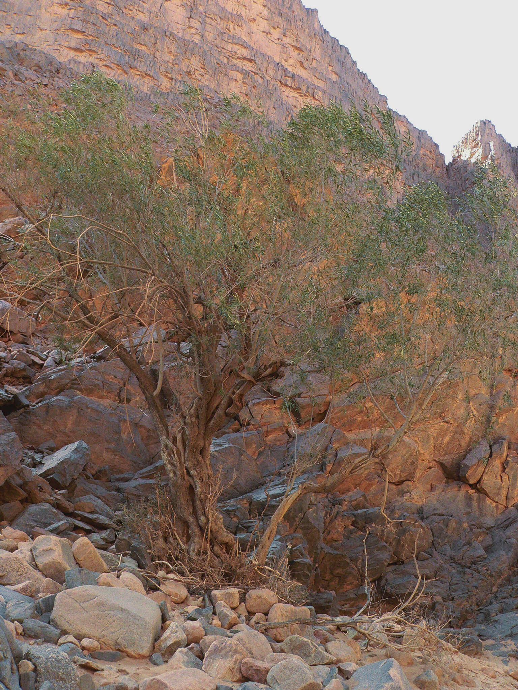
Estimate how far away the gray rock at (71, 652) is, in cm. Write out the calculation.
Edge pixels: (63, 644), (82, 657)
Physical size ~ 21.9 cm
Size in the image = sqrt((82 - 63)**2 + (657 - 644)**2) = 23 px
Focal length ~ 540 px
Distance = focal length * physical size / size in the image = 540 * 21.9 / 23 = 514.2 cm
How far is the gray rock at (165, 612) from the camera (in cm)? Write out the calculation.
Edge pixels: (162, 600), (166, 621)
Physical size ~ 26.0 cm
Size in the image = sqrt((166 - 162)**2 + (621 - 600)**2) = 21 px
Distance = focal length * physical size / size in the image = 540 * 26.0 / 21 = 668.6 cm
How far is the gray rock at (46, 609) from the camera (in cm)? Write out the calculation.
Edge pixels: (54, 593), (47, 623)
Physical size ~ 31.0 cm
Size in the image = sqrt((54 - 47)**2 + (623 - 593)**2) = 31 px
Distance = focal length * physical size / size in the image = 540 * 31.0 / 31 = 540.0 cm
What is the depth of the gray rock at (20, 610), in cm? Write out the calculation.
Edge pixels: (5, 611), (35, 611)
Physical size ~ 29.5 cm
Size in the image = 35 - 5 = 30 px
Distance = focal length * physical size / size in the image = 540 * 29.5 / 30 = 531.0 cm
